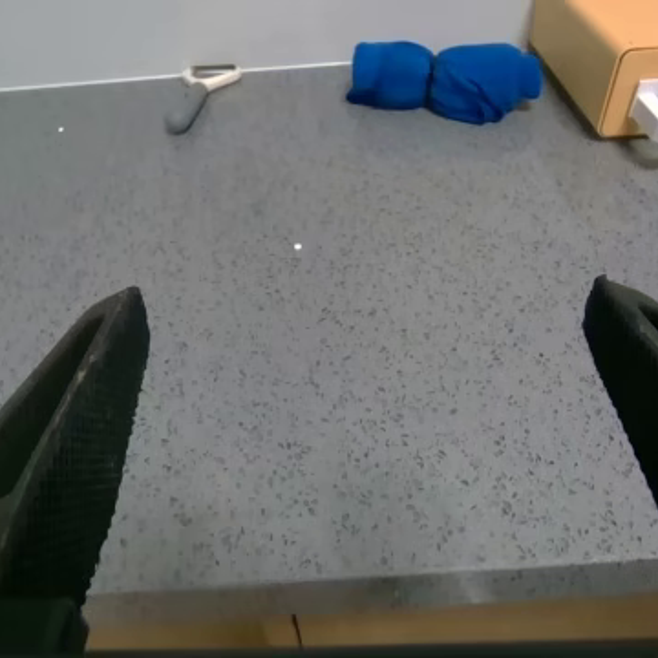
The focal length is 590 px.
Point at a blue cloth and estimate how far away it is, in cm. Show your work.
Pixel: (390, 64)
Edge pixels: (353, 69), (427, 80)
Apparent size = √((427 - 353)² + (80 - 69)²) = 75 px
Real size ≈ 6.9 cm
Depth = focal length · real size / apparent size = 590 · 6.9 / 75 = 54.3 cm
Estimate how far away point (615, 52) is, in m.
0.46
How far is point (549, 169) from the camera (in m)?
0.48
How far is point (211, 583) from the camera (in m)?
0.26
